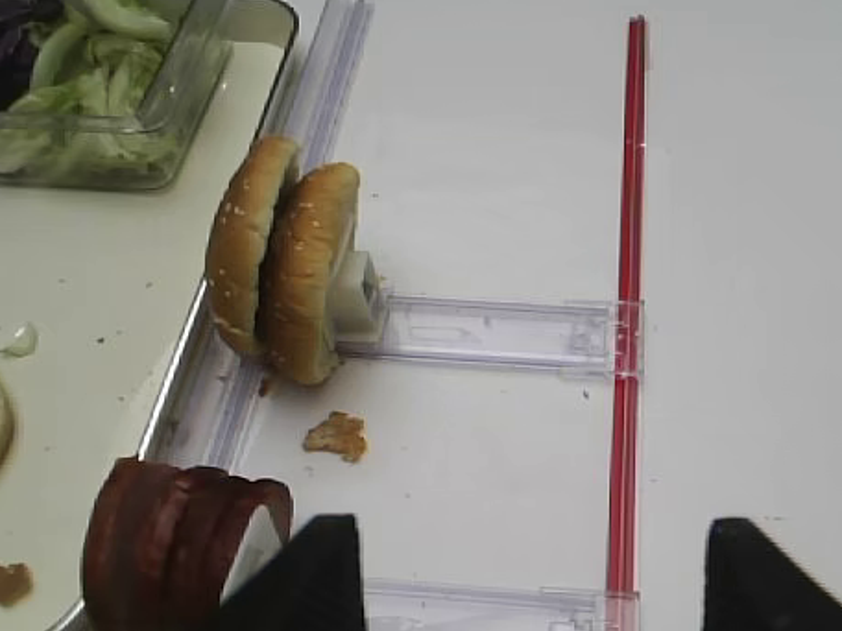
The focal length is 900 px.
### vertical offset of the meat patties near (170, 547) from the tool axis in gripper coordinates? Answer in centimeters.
down: 9.3 centimeters

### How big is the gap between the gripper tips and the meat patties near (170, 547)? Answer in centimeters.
20.6 centimeters

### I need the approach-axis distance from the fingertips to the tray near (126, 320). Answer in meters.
0.283 meters

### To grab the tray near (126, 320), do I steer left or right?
left

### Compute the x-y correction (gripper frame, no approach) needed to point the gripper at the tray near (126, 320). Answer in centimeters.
left: 18.1 centimeters, then down: 6.8 centimeters

